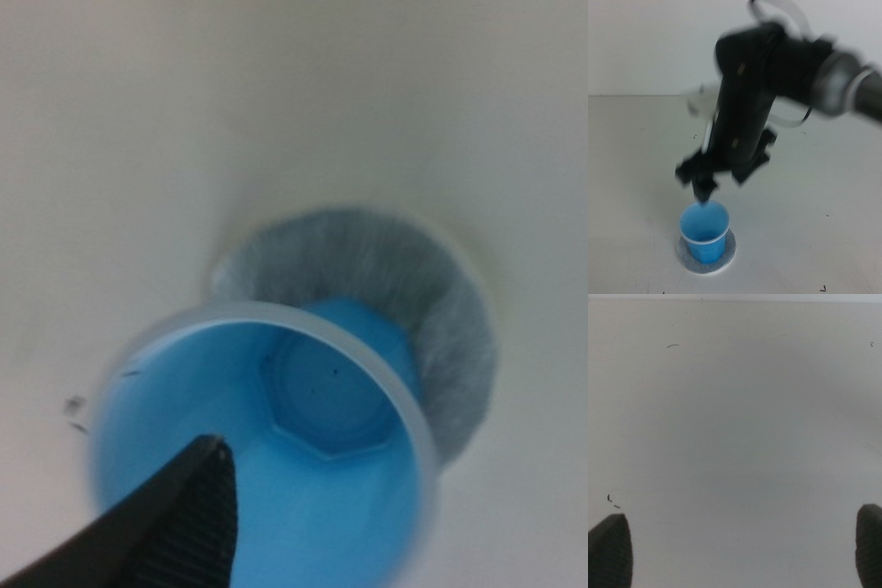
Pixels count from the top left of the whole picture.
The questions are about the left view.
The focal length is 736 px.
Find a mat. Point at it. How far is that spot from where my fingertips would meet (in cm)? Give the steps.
Where the fingertips would meet: pixel (414, 497), depth ≈ 11.9 cm
Mat: pixel (433, 311), depth ≈ 20.2 cm
Ahead = object depth − fingertip depth = 20.2 − 11.9 = 8.3 cm
Right of the fingertips ≈ 1.0 cm
Down from the fingertips ≈ -2.8 cm
Straight-line distance = √(ahead² + right² + down²) = √(8.3² + 1.0² + (-2.8)²) = 8.8 cm
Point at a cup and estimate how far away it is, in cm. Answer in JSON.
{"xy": [267, 429], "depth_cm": 21.7}
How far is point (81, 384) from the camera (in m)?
0.227
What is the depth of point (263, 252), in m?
0.206
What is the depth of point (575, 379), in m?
0.205
